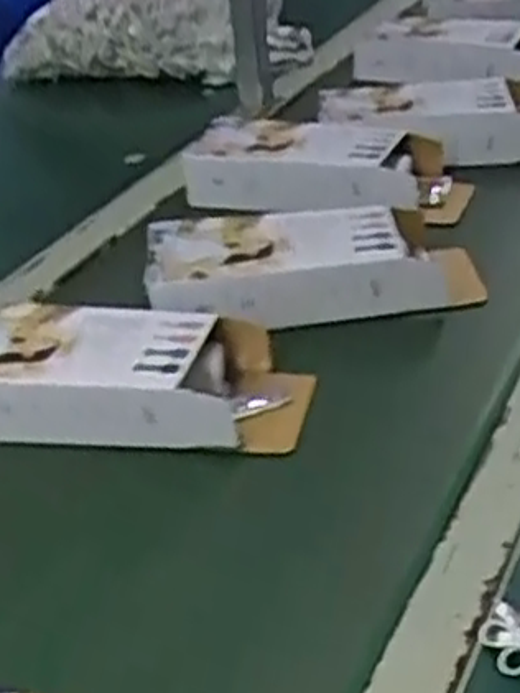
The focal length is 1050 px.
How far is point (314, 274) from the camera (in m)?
0.797
